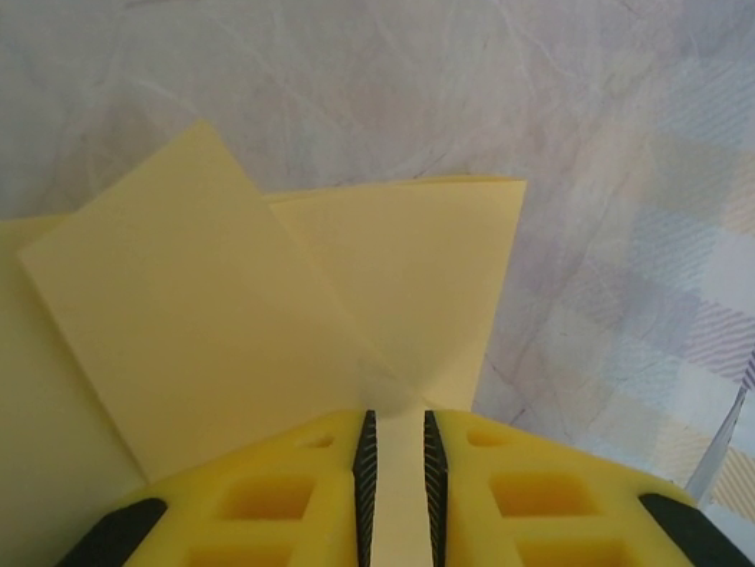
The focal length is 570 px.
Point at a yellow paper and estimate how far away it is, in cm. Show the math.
Location: (211, 340)
Edges: (106, 407), (307, 262)
Size in the image = √((307 - 106)² + (407 - 262)²) = 248 px
True size ≈ 2.7 cm
Depth = focal length × true size / size in the image = 570 × 2.7 / 248 = 6.2 cm
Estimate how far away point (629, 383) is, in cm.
22.4
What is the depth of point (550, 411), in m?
0.164
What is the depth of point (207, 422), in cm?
6.8
